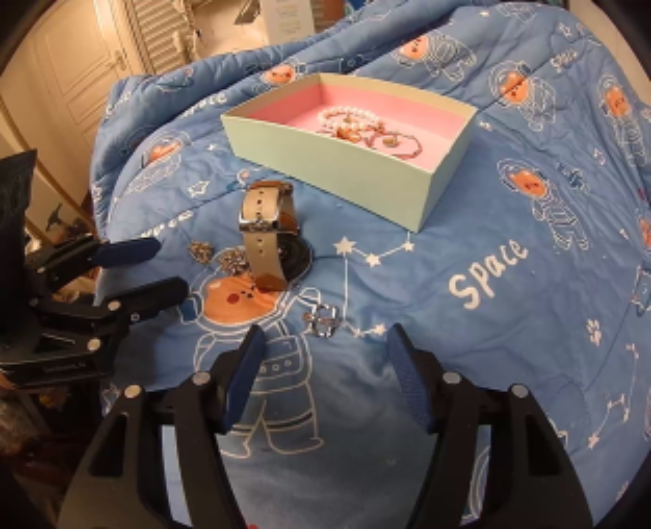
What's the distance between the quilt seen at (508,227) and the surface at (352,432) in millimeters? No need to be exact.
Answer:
Roughly 168 mm in a straight line.
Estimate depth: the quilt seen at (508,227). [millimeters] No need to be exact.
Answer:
147 mm.
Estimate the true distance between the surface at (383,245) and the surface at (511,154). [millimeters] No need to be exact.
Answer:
I'd say 210 mm.
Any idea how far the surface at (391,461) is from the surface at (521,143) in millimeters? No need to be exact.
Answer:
roughly 348 mm
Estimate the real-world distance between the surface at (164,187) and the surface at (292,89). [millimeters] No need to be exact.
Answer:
Somewhere around 179 mm.
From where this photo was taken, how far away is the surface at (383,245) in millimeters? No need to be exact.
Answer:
Its depth is about 152 mm.
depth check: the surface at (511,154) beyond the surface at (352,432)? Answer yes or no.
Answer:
yes
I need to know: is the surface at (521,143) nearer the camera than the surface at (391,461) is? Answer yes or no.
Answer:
no
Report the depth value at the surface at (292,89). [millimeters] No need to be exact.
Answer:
238 mm, roughly.
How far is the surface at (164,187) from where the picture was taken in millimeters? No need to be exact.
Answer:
I'd say 207 mm.
